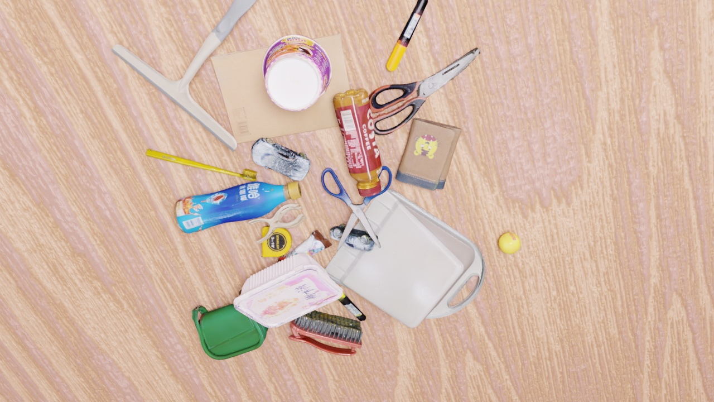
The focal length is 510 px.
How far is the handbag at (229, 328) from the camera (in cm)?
101.2
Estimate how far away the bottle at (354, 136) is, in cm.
84.7
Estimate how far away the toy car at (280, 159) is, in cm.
88.1
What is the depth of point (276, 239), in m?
0.935
